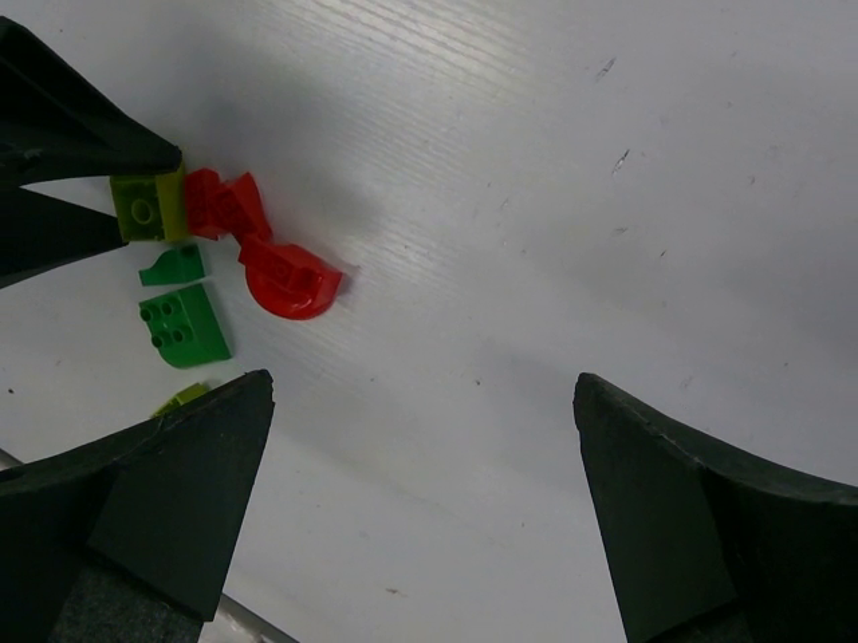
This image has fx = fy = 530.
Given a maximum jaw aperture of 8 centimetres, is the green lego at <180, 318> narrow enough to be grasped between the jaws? yes
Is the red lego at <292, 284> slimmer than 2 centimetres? no
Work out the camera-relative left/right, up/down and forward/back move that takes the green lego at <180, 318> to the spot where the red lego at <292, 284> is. 7.1 centimetres to the right / 1.7 centimetres up / 2.9 centimetres back
